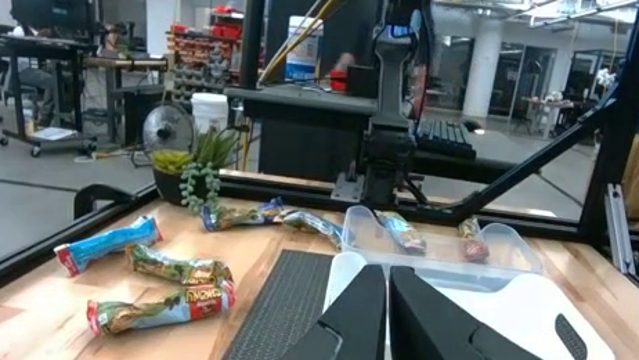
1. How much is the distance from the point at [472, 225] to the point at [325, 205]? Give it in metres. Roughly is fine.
Roughly 0.24 metres.
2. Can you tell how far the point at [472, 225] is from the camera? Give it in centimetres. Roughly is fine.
Roughly 71 centimetres.
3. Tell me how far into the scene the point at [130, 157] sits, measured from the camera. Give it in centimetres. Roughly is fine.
Roughly 370 centimetres.
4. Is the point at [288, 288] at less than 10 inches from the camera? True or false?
False.
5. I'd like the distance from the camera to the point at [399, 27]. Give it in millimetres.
Roughly 758 millimetres.
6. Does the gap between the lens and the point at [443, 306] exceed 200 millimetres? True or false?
False.
